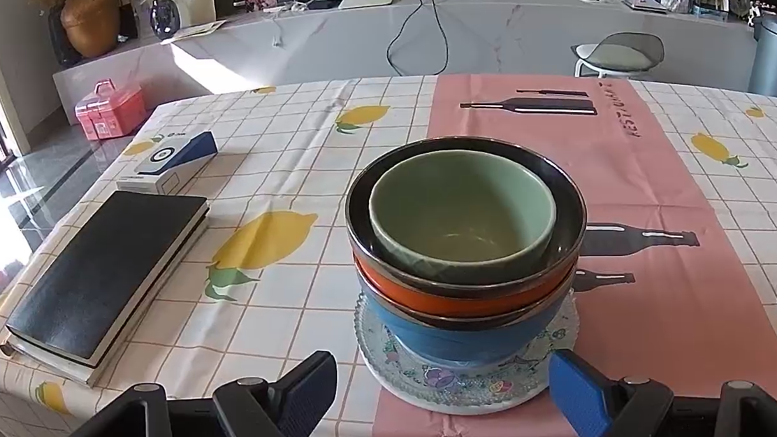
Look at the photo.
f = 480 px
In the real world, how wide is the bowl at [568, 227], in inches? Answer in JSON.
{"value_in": 4.9}
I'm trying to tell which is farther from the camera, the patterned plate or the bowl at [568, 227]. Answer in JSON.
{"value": "patterned plate"}
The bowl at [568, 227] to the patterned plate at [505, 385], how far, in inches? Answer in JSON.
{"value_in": 4.1}
